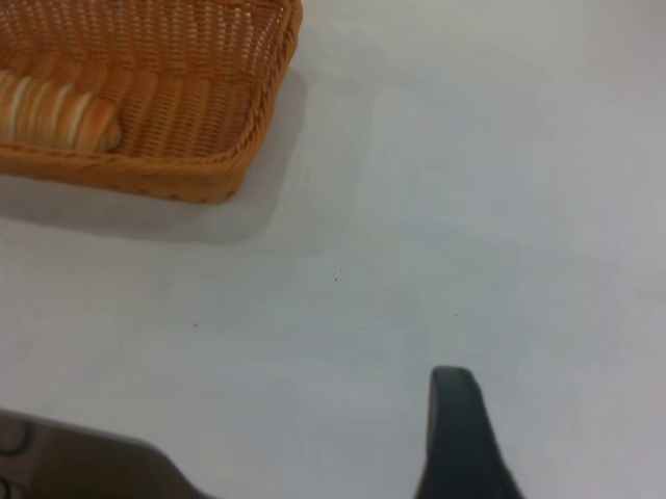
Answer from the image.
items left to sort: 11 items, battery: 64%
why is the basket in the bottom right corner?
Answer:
it's actually in the top left corner, not the bottom right.
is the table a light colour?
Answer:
yes, it's whitish
Please tell me the depth of point (418, 98) as seen from the camera. Answer in a sentence.
Answer:
Along the camera's viewing axis, point (418, 98) is 57.7 cm out.
Which is farther from the spot the photo was taken from, point (162, 457) or the basket at (208, 125)? Answer in a sentence.
Answer:
Of the two, point (162, 457) and the basket at (208, 125), the farther is the basket at (208, 125).
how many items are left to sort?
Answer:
11 items
Does the camera see point (319, 90) at a greater distance than the bread at (58, 112)? Write 1 for yes and 0 for no.
Answer:
1
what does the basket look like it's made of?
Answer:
woven wicker or rattan
Which of point (147, 411) and point (512, 205) is at the front, depth-wise? Answer in a sentence.
Answer:
Of point (512, 205) and point (147, 411), the one nearer the lens is point (147, 411).
